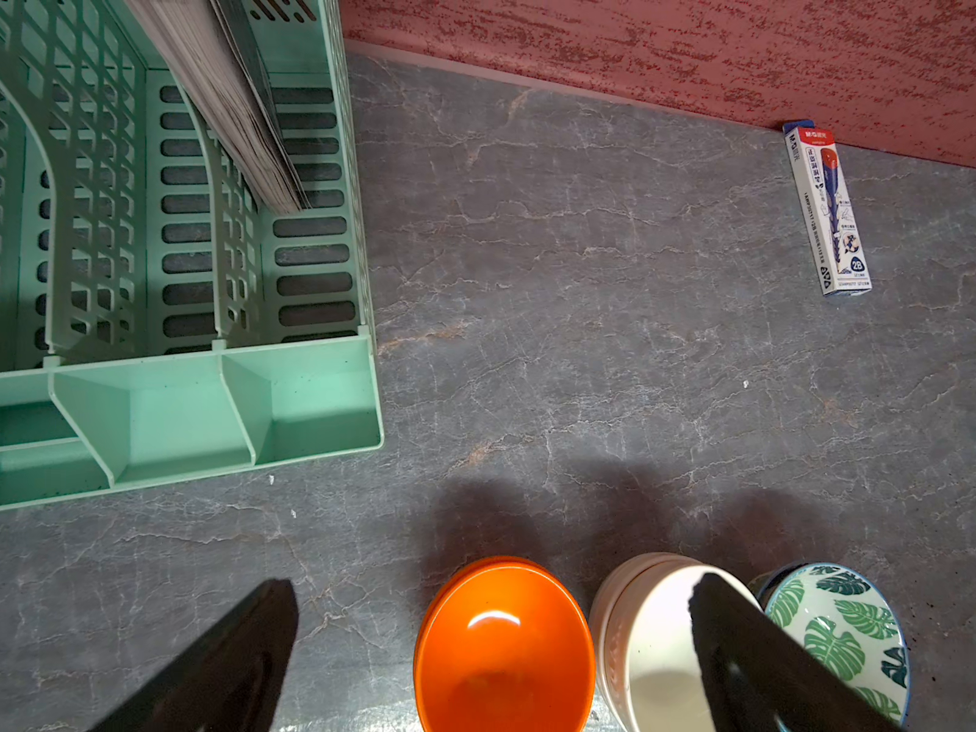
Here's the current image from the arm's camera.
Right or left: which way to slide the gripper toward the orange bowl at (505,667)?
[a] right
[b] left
[a]

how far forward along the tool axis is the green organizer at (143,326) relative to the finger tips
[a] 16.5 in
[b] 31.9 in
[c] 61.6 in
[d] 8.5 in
[d]

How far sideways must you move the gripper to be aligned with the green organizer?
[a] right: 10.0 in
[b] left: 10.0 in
[b]

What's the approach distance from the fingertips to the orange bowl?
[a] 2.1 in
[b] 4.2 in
[b]

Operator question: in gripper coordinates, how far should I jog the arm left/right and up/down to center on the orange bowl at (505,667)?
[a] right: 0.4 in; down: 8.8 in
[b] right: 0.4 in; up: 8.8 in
[a]

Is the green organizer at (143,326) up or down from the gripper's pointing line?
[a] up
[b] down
[b]

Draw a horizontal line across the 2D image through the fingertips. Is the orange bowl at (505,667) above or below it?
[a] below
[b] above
[a]

